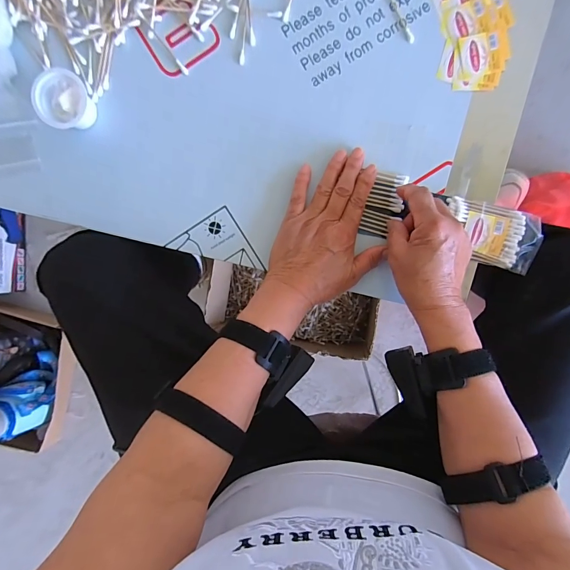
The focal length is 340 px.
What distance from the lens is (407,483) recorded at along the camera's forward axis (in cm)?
28.6

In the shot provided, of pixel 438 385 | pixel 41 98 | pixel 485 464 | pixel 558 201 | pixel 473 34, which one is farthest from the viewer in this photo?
pixel 558 201

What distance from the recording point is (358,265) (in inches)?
14.24

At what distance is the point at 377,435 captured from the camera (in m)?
0.375

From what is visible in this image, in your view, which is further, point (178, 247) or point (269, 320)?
point (178, 247)

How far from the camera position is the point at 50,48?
0.409 m

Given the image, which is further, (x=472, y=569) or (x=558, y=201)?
(x=558, y=201)

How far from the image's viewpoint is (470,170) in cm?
35.9

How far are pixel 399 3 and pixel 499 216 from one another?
0.786 ft

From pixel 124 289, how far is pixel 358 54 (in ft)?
1.170

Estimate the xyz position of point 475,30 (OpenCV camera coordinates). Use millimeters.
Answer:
(197, -258, 350)

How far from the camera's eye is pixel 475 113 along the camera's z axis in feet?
1.172

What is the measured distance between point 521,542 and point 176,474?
0.824 ft

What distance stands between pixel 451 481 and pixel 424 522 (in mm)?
41

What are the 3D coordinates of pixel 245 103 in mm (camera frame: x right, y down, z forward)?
(-38, -191, 390)

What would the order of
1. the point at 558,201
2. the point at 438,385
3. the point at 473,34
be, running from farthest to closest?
the point at 558,201, the point at 473,34, the point at 438,385

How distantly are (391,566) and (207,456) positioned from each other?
0.153 metres

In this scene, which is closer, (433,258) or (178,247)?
(433,258)

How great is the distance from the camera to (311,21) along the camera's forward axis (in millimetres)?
376

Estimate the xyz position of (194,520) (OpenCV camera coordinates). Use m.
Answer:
(-0.066, 0.176, 0.255)

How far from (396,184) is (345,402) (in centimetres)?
63.0

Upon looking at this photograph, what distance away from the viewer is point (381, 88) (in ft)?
1.209

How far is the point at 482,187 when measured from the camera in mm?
354
